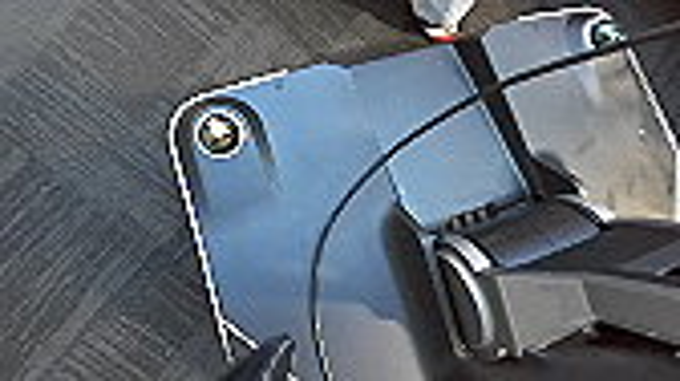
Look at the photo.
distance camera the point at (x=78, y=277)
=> 616 mm
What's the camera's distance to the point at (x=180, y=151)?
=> 397 mm
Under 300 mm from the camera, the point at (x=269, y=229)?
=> No
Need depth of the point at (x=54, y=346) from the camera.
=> 605 mm
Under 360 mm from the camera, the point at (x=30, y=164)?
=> No
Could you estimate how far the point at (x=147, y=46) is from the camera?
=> 665 mm
